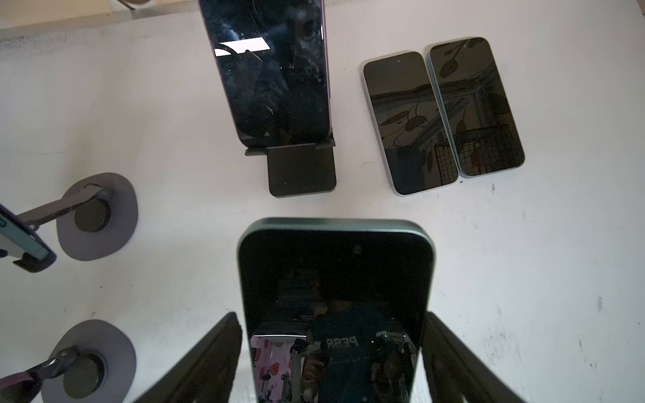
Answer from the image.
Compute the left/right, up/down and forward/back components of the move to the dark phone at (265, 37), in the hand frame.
Left by 4 cm, up by 11 cm and forward by 10 cm.
